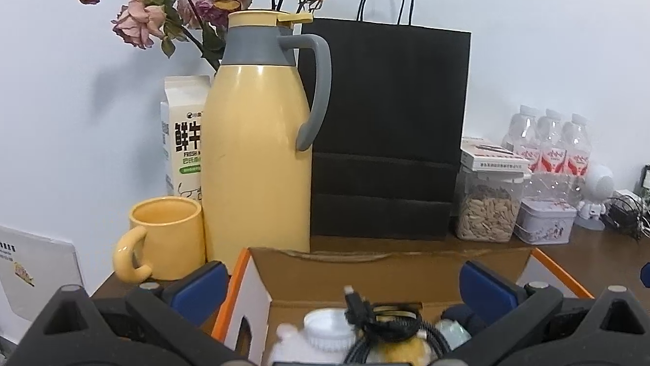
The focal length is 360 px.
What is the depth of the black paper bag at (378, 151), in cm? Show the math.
Real size ≈ 32.4 cm
Opposite edges: (373, 238), (387, 24)
Size in pixels = √((387 − 373)² + (238 − 24)²) = 214 px
Depth = focal length × real size / size in pixels = 360 × 32.4 / 214 = 54.5 cm
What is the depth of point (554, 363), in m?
0.053
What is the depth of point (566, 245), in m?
0.553
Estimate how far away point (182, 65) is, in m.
0.600
